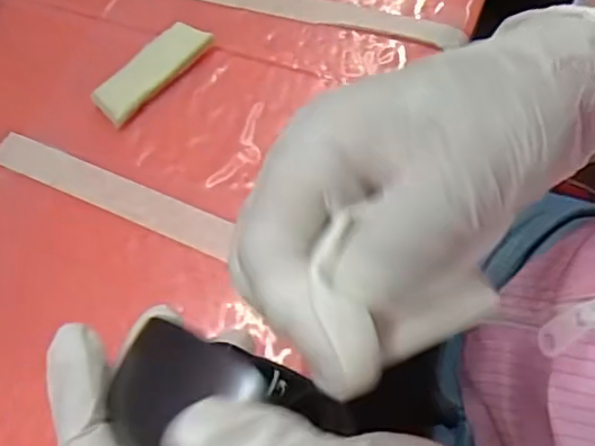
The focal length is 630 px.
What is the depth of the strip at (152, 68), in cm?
33.7
